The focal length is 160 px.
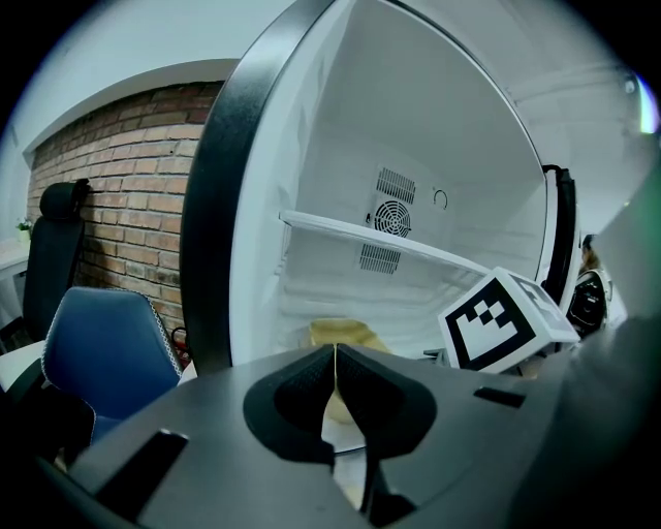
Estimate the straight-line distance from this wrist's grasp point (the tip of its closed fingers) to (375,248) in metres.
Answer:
0.218

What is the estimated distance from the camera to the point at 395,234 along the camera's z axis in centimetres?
28.5

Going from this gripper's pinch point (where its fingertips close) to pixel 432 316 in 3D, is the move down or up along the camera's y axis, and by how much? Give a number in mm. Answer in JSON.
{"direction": "down", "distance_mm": 74}

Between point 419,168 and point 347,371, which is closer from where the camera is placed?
point 347,371

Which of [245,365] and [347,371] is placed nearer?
[245,365]

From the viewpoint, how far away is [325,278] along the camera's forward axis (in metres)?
0.287

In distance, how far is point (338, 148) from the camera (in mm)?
236

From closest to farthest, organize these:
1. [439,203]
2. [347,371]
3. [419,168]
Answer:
[347,371], [419,168], [439,203]

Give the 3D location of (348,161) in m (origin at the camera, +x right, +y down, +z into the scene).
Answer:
(0.028, -0.184, 0.245)

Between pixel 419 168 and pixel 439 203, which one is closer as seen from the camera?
pixel 419 168

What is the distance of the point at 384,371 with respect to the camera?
6.7 cm

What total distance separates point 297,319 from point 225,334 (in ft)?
0.828

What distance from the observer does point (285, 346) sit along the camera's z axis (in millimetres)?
289

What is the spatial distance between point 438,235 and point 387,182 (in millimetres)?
175

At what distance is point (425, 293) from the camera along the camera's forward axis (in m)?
0.353

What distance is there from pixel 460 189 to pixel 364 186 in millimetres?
244

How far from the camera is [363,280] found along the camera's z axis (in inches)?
12.08

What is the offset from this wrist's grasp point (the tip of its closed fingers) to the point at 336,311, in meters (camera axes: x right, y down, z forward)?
(-0.001, 0.040, 0.199)

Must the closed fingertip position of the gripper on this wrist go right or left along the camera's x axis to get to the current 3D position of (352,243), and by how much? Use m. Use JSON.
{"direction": "right", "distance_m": 0.029}

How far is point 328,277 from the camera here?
28.8cm

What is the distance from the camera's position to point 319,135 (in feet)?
0.733

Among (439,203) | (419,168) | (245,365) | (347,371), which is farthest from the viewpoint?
(439,203)

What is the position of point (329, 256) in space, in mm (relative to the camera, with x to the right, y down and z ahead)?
(-5, -16, 279)

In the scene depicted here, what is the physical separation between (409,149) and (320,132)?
0.167m

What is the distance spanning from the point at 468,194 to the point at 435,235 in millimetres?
126

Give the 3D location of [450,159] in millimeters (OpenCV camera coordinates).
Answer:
(218, -196, 214)

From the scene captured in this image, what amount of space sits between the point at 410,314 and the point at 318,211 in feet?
1.058
